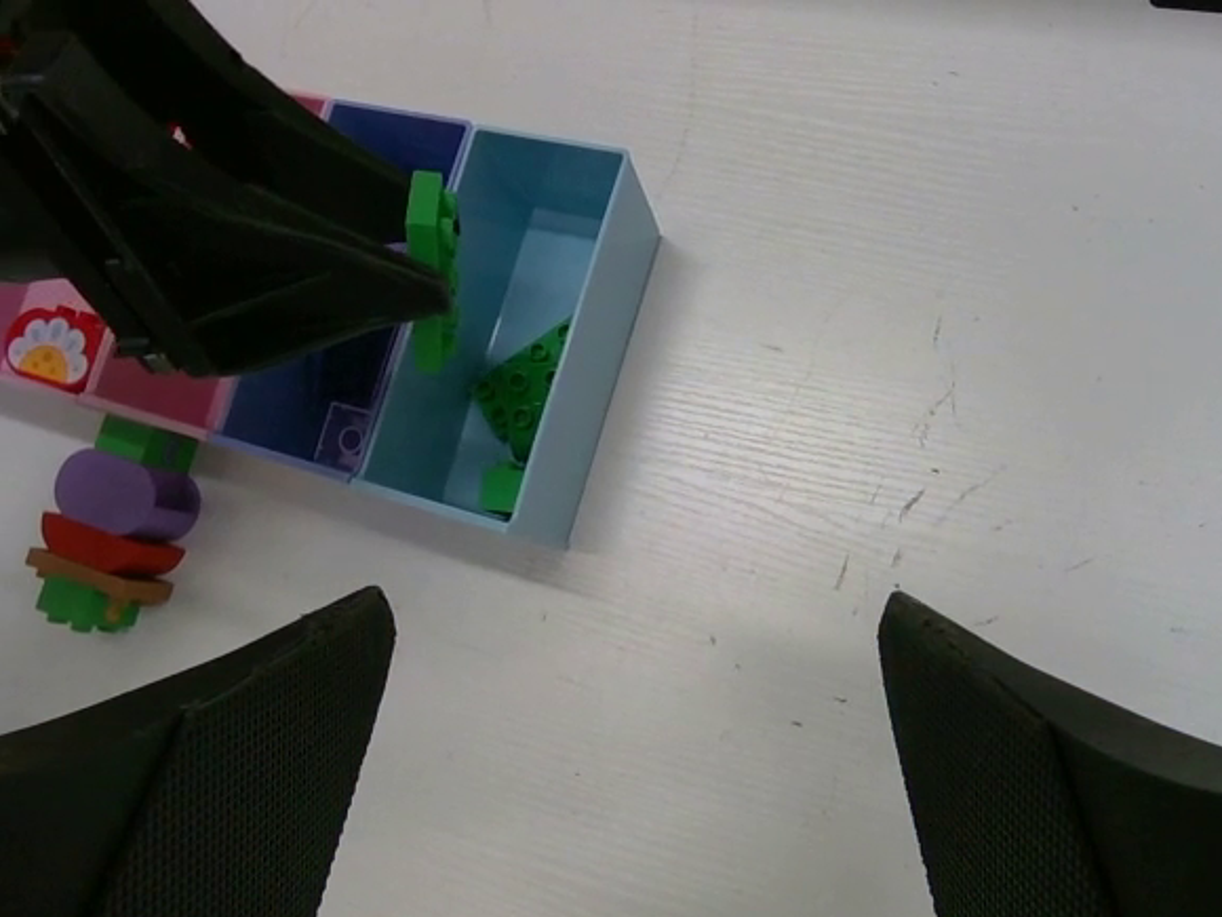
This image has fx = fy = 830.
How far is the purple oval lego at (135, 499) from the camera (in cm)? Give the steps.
Actual span ≈ 7.1 cm
Opposite edges: (56, 477), (196, 517)
Apparent span = sqrt((196 - 56)^2 + (517 - 477)^2) = 146 px
Depth = focal length * actual span / apparent span = 830 * 7.1 / 146 = 40.4 cm
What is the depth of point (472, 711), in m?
0.396
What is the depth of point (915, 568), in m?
0.366
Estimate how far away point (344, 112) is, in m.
0.376
